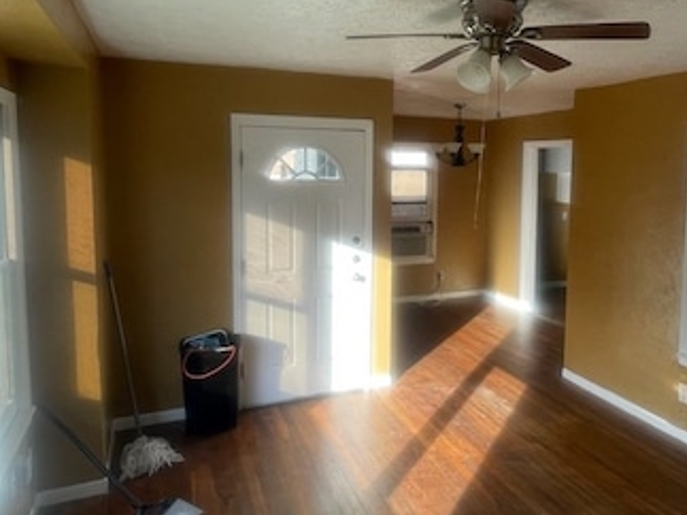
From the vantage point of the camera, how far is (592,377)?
4077mm

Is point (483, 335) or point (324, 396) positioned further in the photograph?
point (483, 335)

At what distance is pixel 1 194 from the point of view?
261cm

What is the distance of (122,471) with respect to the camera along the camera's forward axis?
3278 millimetres

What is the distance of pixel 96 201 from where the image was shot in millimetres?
3077

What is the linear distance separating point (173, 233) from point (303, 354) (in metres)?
1.19

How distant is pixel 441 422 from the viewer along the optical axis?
3.71 meters

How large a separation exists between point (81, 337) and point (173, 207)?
993 millimetres

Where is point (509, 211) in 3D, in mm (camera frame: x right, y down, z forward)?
(1928, -539, 6365)

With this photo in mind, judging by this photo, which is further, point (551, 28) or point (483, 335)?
point (483, 335)

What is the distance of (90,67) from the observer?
115 inches

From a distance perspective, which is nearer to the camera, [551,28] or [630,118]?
[551,28]

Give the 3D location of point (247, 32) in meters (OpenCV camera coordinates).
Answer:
(-0.44, -1.06, 2.67)

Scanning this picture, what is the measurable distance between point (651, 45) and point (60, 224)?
2959mm

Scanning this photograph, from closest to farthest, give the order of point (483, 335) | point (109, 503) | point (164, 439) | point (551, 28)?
point (551, 28), point (109, 503), point (164, 439), point (483, 335)

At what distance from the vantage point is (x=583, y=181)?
399cm

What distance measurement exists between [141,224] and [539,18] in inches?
101

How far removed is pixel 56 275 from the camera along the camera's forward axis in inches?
113

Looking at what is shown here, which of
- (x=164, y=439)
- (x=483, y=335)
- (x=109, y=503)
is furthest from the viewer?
(x=483, y=335)

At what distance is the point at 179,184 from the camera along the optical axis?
3.63m

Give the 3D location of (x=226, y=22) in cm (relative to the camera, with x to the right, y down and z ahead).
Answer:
(-50, -103, 248)

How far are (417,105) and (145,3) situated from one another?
152 inches

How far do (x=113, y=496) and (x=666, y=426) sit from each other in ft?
10.4
